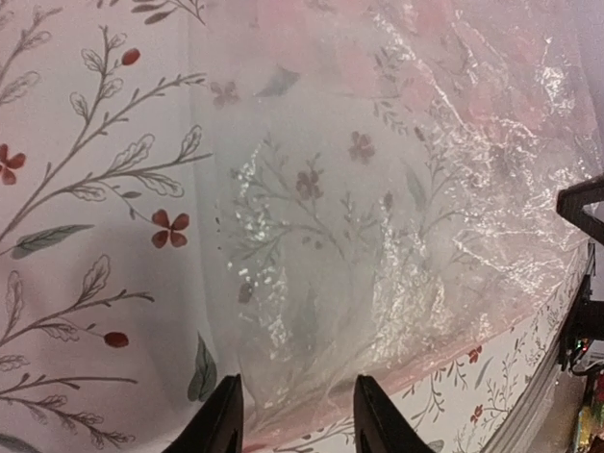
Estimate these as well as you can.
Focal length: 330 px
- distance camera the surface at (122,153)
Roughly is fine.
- 10 cm.
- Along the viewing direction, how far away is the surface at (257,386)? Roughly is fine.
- 12 cm.
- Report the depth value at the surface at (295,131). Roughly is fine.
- 13 cm.
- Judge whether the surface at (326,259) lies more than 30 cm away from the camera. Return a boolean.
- False
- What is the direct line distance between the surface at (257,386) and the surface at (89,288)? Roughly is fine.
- 7 cm.
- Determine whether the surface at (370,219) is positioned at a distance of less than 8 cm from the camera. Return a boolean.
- False
